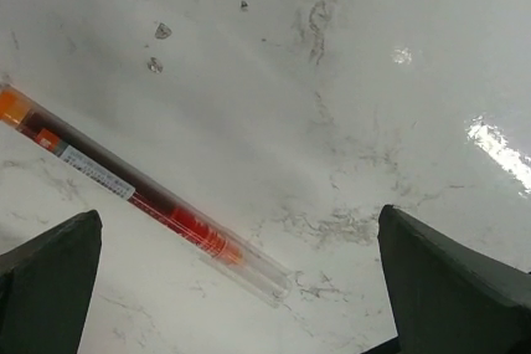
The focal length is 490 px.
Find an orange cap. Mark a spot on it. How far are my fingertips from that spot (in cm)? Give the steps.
Where the fingertips would meet: at (237, 221), depth ~ 14.9 cm
Orange cap: at (10, 106), depth ~ 16.9 cm
Ahead = object depth - fingertip depth = 16.9 - 14.9 = 2.0 cm
Right of the fingertips ~ -8.0 cm
Down from the fingertips ~ -3.8 cm
Distance = sqrt(ahead**2 + right**2 + down**2) = sqrt(2.0**2 + (-8.0)**2 + (-3.8)**2) = 9.1 cm
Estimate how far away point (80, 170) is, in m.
0.180
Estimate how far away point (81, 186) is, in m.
0.197
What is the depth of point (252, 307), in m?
0.240
